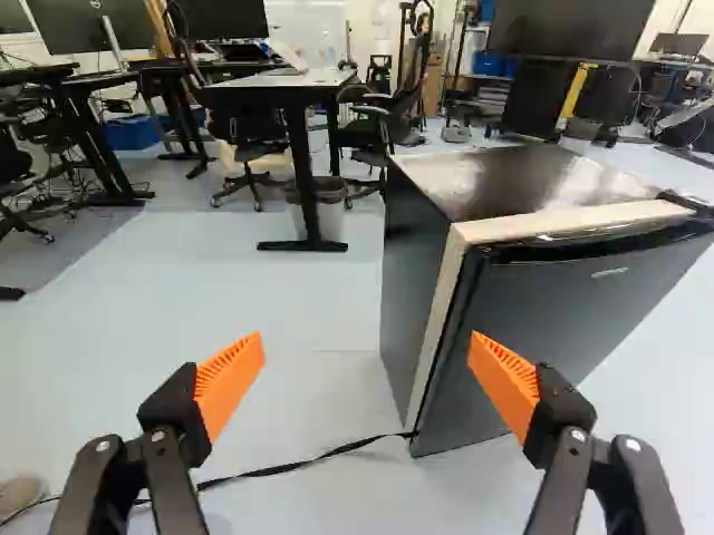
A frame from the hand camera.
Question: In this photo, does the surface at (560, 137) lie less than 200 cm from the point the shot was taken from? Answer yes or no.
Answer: no

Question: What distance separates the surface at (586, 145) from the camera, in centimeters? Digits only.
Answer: 336.0

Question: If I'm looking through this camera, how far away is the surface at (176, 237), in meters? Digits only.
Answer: 1.823

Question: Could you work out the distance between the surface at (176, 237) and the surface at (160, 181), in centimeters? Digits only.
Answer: 128.8

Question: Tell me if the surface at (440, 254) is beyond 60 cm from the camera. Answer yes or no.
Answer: no

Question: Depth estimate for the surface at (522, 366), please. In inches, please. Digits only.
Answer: 5.6

